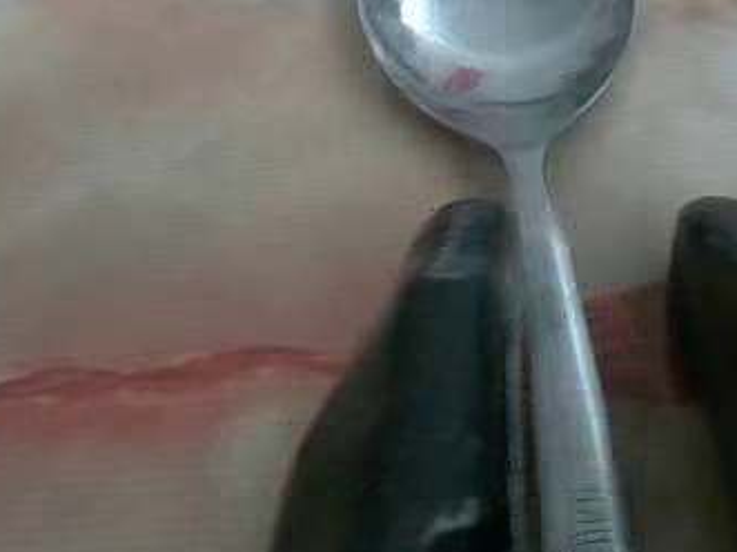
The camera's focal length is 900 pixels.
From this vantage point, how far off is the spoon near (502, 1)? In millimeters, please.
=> Approx. 136 millimeters
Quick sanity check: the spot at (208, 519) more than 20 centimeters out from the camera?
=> No
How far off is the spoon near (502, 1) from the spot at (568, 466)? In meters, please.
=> Approx. 0.076 meters
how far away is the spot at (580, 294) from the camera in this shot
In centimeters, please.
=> Approx. 10.8 centimeters
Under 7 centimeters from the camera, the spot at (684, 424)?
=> No
